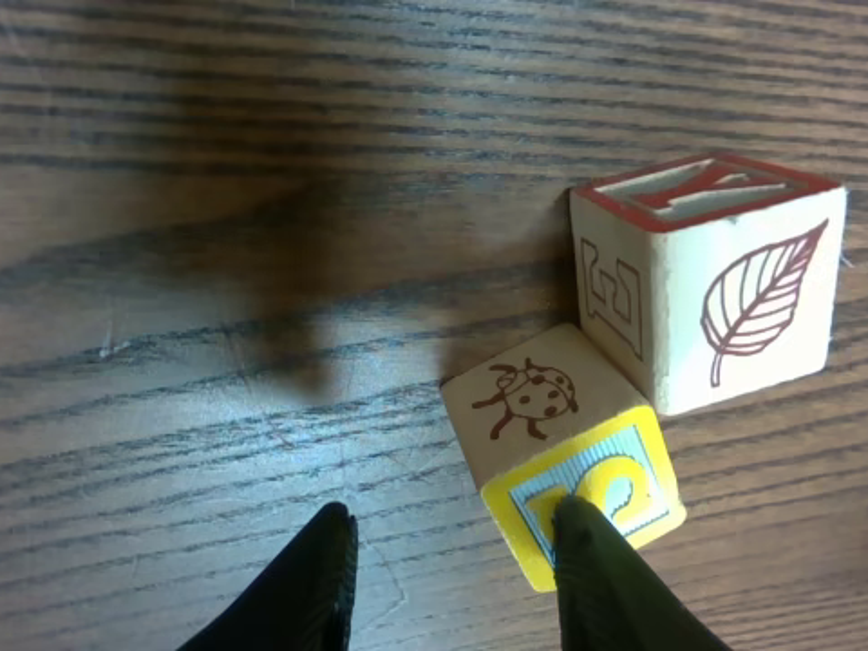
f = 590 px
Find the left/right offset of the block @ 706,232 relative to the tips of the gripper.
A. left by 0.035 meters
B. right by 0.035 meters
B.
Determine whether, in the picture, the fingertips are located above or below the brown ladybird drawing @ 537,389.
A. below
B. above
A.
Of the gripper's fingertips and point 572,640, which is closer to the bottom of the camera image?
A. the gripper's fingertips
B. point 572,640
B.
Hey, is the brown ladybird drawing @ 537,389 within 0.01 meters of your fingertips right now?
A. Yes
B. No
B.
